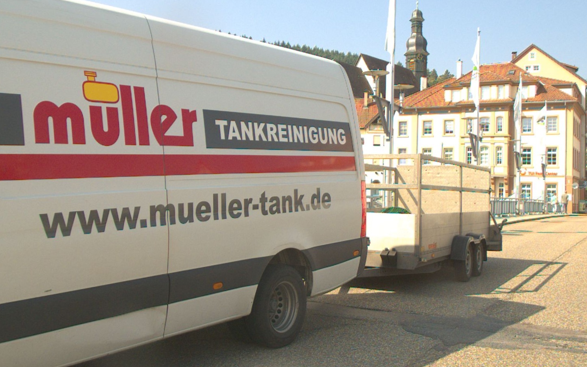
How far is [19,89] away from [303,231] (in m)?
2.85

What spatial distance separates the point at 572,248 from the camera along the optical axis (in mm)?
15657

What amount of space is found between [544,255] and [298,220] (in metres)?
9.43

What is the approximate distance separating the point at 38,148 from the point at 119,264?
0.91 meters

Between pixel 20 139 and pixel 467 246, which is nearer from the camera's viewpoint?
pixel 20 139

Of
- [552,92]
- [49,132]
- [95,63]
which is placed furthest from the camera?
[552,92]

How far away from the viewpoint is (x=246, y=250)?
5.28 meters

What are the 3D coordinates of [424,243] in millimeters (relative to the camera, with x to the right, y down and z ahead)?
(1697, 742, 8547)

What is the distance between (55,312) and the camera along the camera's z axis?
387 cm

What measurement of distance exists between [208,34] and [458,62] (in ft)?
246

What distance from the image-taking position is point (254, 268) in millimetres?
5330

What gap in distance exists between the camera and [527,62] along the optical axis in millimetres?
75772

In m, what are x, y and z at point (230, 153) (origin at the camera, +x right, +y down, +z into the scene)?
(-0.50, -0.23, 5.19)

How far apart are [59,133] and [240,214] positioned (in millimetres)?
1679

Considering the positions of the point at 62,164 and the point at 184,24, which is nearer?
the point at 62,164

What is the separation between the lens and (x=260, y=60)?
5690mm

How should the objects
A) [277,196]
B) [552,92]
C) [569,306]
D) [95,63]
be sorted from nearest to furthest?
[95,63]
[277,196]
[569,306]
[552,92]

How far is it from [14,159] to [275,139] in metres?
2.44

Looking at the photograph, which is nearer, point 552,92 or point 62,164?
point 62,164

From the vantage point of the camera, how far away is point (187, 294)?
4.78 metres

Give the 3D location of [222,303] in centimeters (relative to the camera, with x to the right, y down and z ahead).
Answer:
(-55, 88, 508)

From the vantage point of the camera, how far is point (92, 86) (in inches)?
165

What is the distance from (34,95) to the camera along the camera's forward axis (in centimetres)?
385
